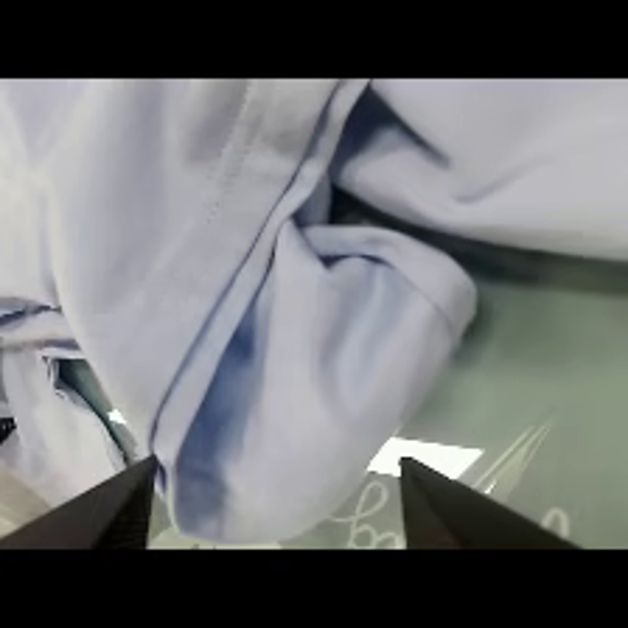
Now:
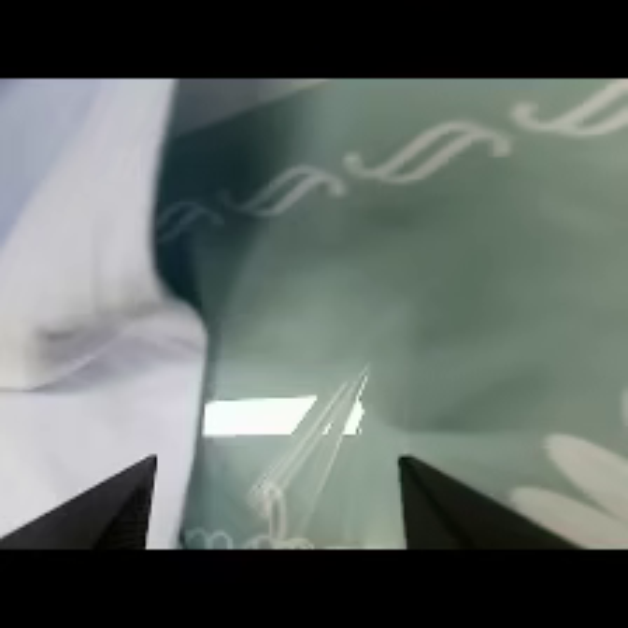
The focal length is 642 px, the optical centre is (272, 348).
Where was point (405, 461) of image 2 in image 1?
on the gripper
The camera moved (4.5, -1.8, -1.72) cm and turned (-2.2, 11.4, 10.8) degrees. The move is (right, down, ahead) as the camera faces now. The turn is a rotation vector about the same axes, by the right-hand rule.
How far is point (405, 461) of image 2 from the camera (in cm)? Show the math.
In image 1: it moves with the camera, so can't triangulate
Depth: about 18.9 cm
